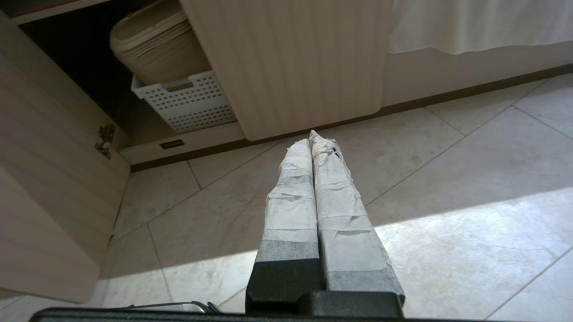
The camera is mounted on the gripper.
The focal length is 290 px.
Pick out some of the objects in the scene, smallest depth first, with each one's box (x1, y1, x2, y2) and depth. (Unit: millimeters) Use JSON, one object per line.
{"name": "white curtain", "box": [388, 0, 573, 54], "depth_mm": 651}
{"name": "beige plastic container", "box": [110, 0, 211, 85], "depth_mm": 704}
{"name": "white plastic basket", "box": [131, 71, 236, 133], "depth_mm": 835}

